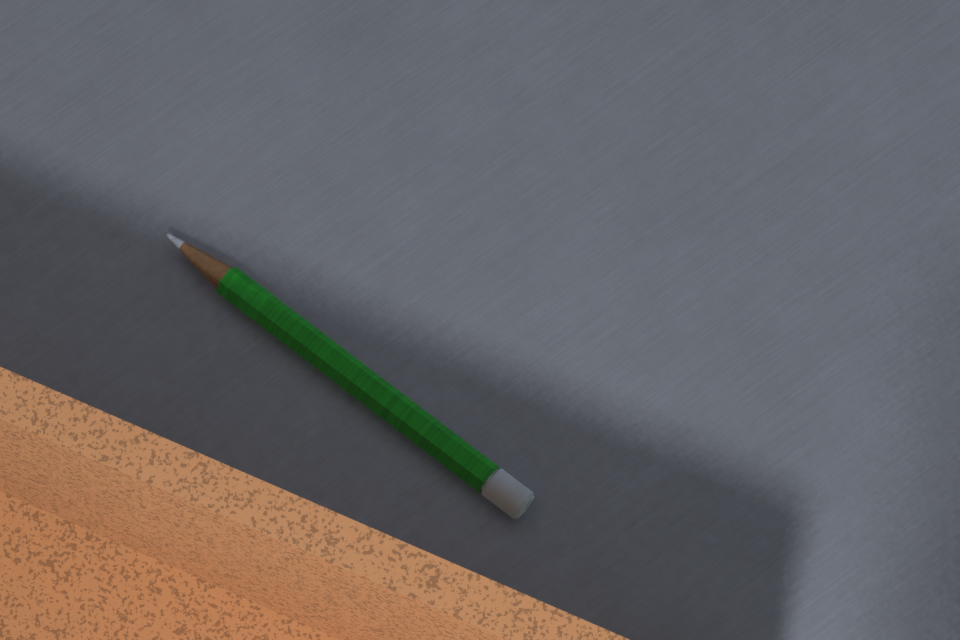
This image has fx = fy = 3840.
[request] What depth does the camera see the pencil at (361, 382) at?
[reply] 45.7 in.
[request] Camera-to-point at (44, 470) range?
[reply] Roughly 43.0 in.
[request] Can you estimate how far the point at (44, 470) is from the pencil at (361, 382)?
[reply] About 4.5 in apart.
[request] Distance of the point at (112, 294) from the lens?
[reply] Maybe 46.4 in.
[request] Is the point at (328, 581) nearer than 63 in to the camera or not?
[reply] Yes.
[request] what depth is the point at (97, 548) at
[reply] Roughly 45.5 in.
